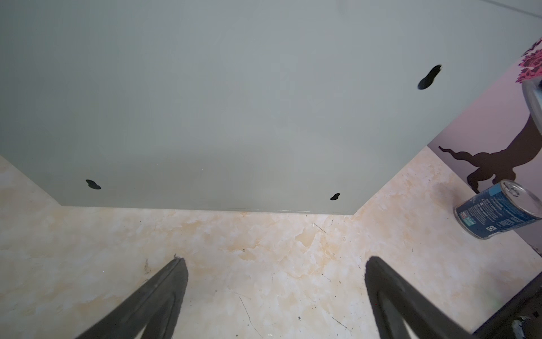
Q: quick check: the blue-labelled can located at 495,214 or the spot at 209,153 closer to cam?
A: The spot at 209,153
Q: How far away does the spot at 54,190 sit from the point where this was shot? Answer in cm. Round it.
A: About 28 cm
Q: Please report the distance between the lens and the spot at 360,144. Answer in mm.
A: About 248 mm
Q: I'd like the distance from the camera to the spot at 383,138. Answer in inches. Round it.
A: About 10 in
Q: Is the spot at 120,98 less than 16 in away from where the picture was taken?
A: Yes
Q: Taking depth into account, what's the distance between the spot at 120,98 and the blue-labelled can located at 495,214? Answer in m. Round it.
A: About 0.67 m
